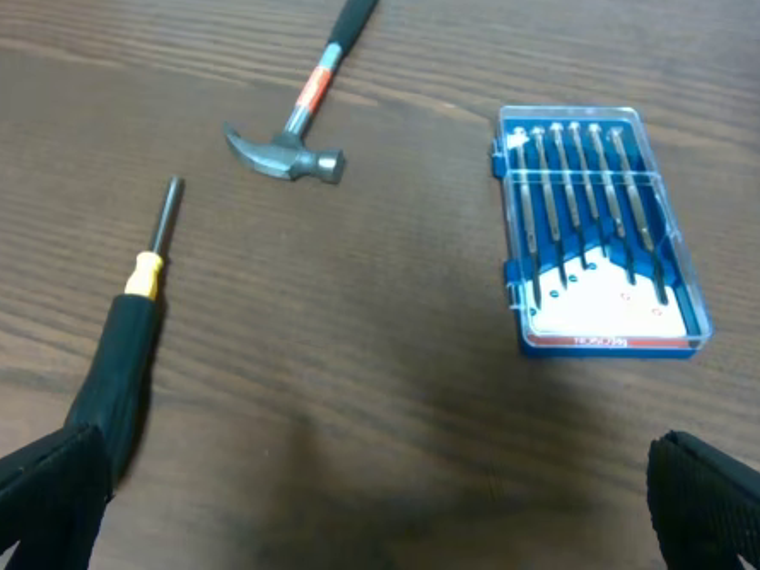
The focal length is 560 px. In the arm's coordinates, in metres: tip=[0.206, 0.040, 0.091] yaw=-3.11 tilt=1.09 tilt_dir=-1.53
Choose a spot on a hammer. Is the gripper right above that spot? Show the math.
Hammer: pixel (280, 159)
Spot straight below the gripper: (382, 554)
Offset right in the image ≈ -0.050 m
Offset up in the image ≈ 0.169 m
Image right, in the arm's axes = (cos(yaw), sin(yaw)) = (cos(-3.11), sin(-3.11)) = (-1.000, -0.032)
Image up, in the arm's axes = (-sin(yaw), cos(yaw)) = (0.032, -1.000)
Move = offset right × image right + offset up × image up = -0.050 × (-1.000, -0.032) + 0.169 × (0.032, -1.000) = (0.055, -0.167) m
New position = tip + move = (0.206, 0.040) + (0.055, -0.167) = (0.261, -0.127) m
Distance to move = √(0.055² + (-0.167)²) = 0.176 m
Lined up (within 0.02 m)? 0.176 ≥ 0.02, so no
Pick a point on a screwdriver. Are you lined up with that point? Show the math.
Screwdriver: pixel (106, 407)
Spot straight below the gripper: (382, 554)
Offset right in the image ≈ -0.097 m
Offset up in the image ≈ 0.044 m
Image right, in the arm's axes = (cos(yaw), sin(yaw)) = (cos(-3.11), sin(-3.11)) = (-1.000, -0.032)
Image up, in the arm's axes = (-sin(yaw), cos(yaw)) = (0.032, -1.000)
Move = offset right × image right + offset up × image up = -0.097 × (-1.000, -0.032) + 0.044 × (0.032, -1.000) = (0.098, -0.041) m
New position = tip + move = (0.206, 0.040) + (0.098, -0.041) = (0.304, -0.001) m
Distance to move = √(0.098² + (-0.041)²) = 0.106 m
Lined up (within 0.02 m)? 0.106 ≥ 0.02, so no
